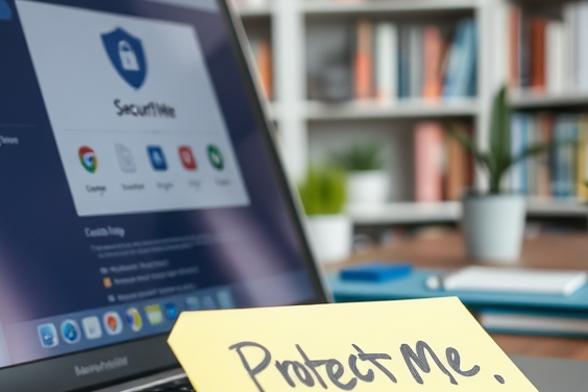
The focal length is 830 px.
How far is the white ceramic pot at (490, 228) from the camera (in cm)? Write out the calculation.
Edge pixels: (496, 193), (496, 263)
Actual size ≈ 9.9 cm
Size in pixels = 263 - 193 = 70 px
Distance from the camera = focal length × actual size / size in pixels = 830 × 9.9 / 70 = 117.4 cm
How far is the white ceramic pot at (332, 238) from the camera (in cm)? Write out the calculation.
Edge pixels: (329, 214), (329, 263)
Actual size ≈ 8.0 cm
Size in pixels = 263 - 214 = 49 px
Distance from the camera = focal length × actual size / size in pixels = 830 × 8.0 / 49 = 135.5 cm
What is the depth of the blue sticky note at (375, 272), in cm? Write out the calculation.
Edge pixels: (338, 272), (411, 272)
Actual size ≈ 8.0 cm
Size in pixels = 411 - 338 = 73 px
Distance from the camera = focal length × actual size / size in pixels = 830 × 8.0 / 73 = 91.0 cm
